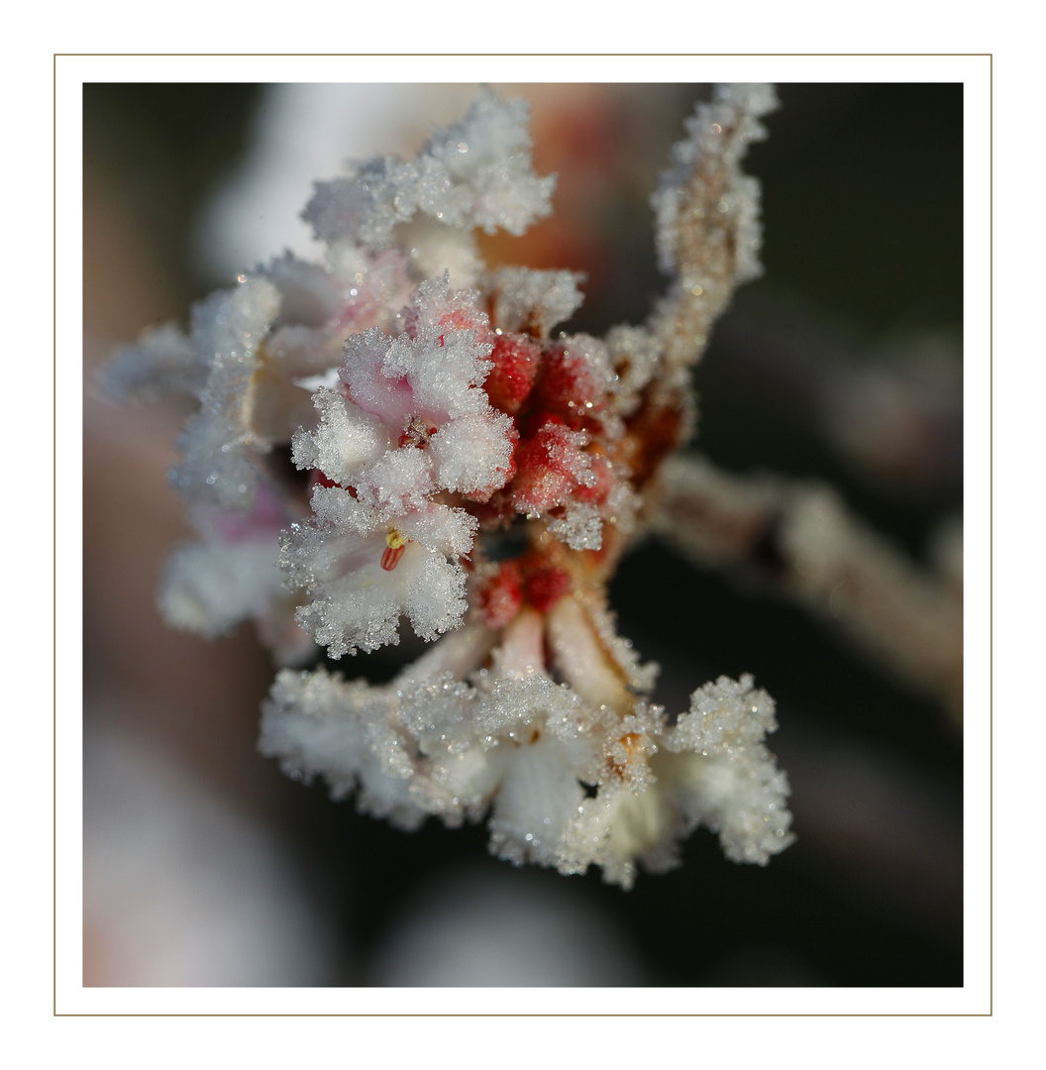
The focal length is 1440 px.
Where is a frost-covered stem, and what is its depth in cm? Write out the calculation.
Location: (708, 225)
Endpoints: (674, 389), (736, 85)
Apparent size = √((736 − 674)² + (389 − 85)²) = 310 px
Real size ≈ 1.8 cm
Distance from the camera = focal length × real size / apparent size = 1440 × 1.8 / 310 = 8.4 cm
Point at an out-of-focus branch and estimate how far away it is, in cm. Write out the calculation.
Location: (820, 566)
Endpoints: (662, 470), (962, 652)
Apparent size = √((962 − 662)² + (652 − 470)²) = 351 px
Real size ≈ 2.4 cm
Distance from the camera = focal length × real size / apparent size = 1440 × 2.4 / 351 = 9.8 cm
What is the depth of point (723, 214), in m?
0.084
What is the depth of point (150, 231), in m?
0.122
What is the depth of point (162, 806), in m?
0.124
